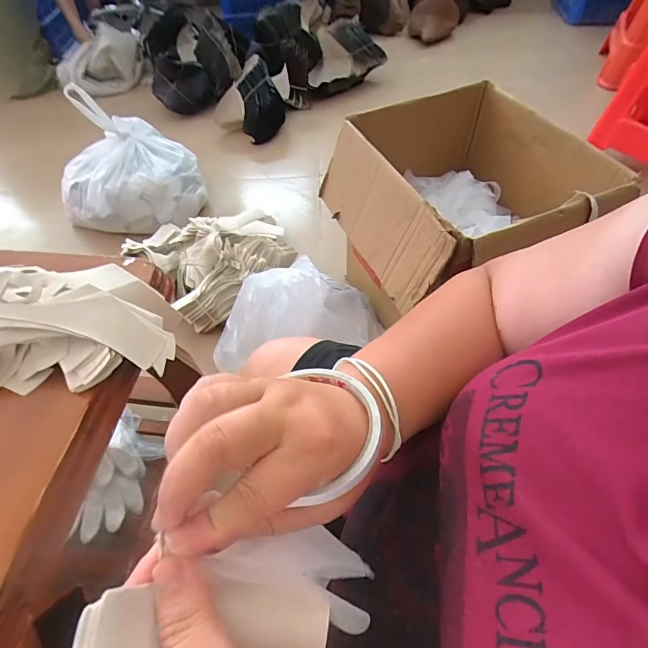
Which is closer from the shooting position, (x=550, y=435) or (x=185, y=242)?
(x=550, y=435)

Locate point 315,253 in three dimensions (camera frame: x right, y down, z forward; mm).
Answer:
(-23, -202, 1171)

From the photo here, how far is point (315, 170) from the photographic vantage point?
1.42 metres

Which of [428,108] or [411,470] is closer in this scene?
[411,470]

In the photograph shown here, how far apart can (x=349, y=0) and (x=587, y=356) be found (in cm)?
197.2

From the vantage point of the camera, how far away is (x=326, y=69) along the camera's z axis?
1.56 metres

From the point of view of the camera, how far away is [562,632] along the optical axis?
156mm

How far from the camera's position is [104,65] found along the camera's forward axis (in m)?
1.64

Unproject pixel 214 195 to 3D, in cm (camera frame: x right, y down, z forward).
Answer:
(-35.3, -41.3, 132.2)

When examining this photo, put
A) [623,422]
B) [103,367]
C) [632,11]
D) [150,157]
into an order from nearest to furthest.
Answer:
1. [623,422]
2. [103,367]
3. [150,157]
4. [632,11]

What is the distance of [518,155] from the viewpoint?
2.789 ft

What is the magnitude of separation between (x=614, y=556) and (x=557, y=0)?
247.3cm

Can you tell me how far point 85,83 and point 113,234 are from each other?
875 mm

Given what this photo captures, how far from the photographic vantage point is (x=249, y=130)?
1.43m

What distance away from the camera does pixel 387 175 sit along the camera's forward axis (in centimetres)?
68.3

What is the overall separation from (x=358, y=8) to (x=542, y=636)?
2.05 meters

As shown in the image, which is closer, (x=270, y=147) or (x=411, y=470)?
(x=411, y=470)

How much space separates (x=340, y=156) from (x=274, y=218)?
439mm

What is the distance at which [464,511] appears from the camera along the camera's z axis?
0.21m

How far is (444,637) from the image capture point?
18.3cm

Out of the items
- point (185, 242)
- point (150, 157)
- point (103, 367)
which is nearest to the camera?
point (103, 367)

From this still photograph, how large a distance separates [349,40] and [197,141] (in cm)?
68.7

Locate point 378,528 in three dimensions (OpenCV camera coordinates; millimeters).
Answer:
(34, 129, 259)
